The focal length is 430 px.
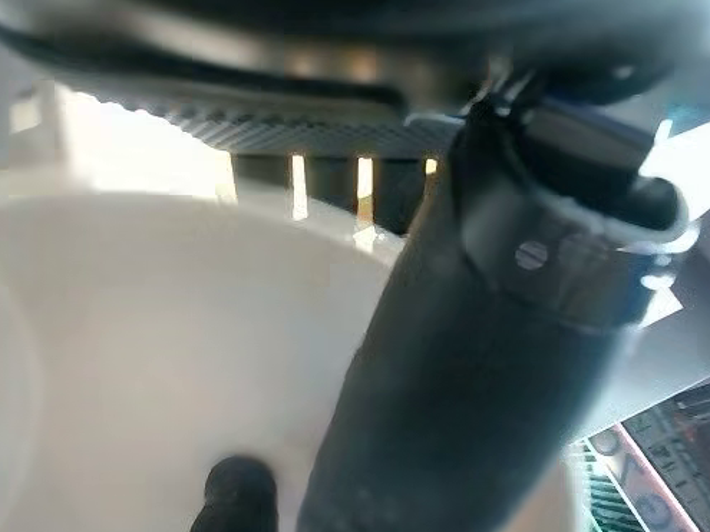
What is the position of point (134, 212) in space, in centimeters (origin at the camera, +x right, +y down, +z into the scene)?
(-5.2, -1.2, 11.2)

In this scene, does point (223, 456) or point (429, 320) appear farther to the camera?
point (223, 456)

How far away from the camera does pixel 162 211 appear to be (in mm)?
110

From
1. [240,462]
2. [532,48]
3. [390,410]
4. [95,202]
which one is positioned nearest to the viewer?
[532,48]

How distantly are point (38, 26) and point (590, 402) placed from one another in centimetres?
8.3

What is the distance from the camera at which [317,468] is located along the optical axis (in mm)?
97

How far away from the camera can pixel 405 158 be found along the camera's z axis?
0.093 meters

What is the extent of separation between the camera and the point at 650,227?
0.054 m

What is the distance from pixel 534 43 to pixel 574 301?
0.103 feet

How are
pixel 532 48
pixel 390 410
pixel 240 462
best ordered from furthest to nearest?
pixel 240 462 > pixel 390 410 > pixel 532 48

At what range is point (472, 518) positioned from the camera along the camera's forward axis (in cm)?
7.3

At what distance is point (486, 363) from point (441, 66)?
4.0cm

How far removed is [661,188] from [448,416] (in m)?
0.043

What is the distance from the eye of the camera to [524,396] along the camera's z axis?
0.061 meters

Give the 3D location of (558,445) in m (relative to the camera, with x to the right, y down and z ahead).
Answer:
(0.032, 0.029, 0.067)

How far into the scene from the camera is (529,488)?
71 millimetres

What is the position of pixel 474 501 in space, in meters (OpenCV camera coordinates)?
(0.019, 0.038, 0.070)

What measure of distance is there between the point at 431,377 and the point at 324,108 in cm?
4.2

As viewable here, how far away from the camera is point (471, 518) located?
0.238 feet

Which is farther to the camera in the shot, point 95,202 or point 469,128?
point 95,202

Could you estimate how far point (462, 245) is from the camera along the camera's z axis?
6.0 centimetres

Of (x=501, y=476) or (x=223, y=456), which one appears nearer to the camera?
(x=501, y=476)

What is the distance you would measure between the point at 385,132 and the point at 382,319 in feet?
0.099
